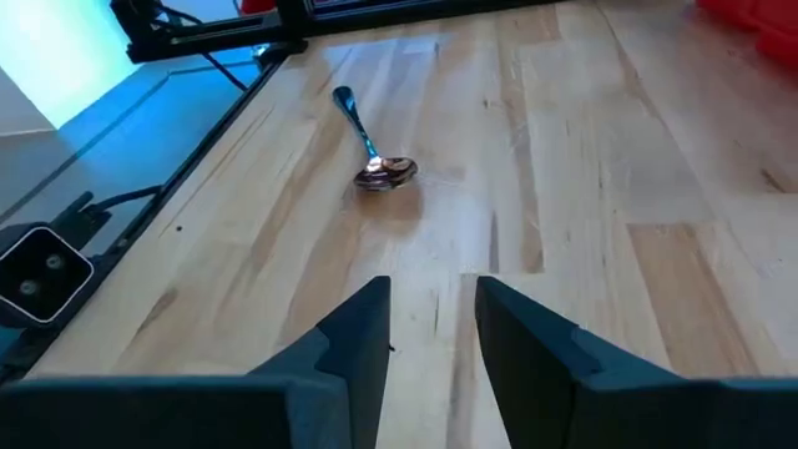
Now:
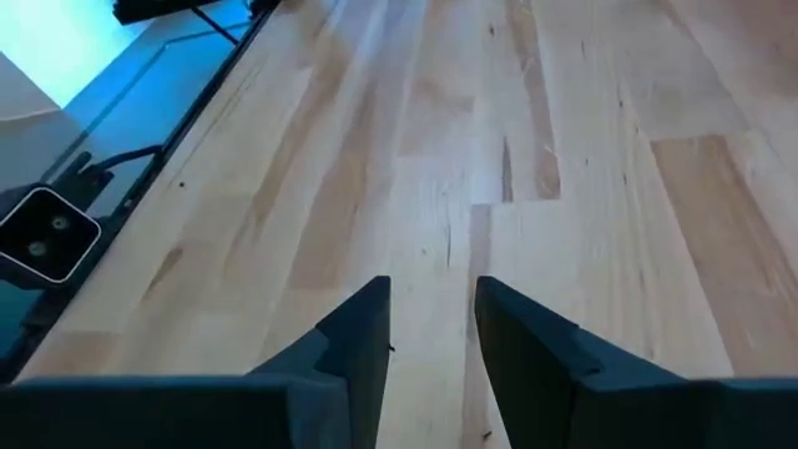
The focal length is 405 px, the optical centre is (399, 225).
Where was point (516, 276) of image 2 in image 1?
hidden
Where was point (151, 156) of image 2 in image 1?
[150, 197]
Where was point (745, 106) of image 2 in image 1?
[711, 198]
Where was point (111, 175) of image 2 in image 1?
[109, 215]
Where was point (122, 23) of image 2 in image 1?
[134, 62]
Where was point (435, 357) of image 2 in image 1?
[418, 426]
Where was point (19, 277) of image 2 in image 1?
[4, 315]
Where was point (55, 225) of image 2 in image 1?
[49, 263]
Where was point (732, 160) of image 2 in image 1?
[700, 249]
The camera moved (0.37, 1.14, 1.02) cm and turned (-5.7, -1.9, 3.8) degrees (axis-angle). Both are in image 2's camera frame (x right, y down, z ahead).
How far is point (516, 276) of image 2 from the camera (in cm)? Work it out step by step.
Match in image 1: hidden, so can't triangulate
Depth: about 16.6 cm
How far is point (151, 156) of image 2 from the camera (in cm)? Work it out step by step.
Match in image 1: (150, 197)
Lens distortion: small
Without the rotation = (150, 197) rotated by (5.7, 1.9, -3.8) degrees = (163, 173)
Disparity in y = 173 - 156 = 17 px
Pixels from centre = 173 - 225 = -52 px
Depth = (focal length * move down - pixels from centre * move ahead) / disparity = (405 * 1.14 - (-52) * 1.02) / 17 = (461.7 - (-53.04)) / 17 = 514.74 / 17 = 30.3 cm
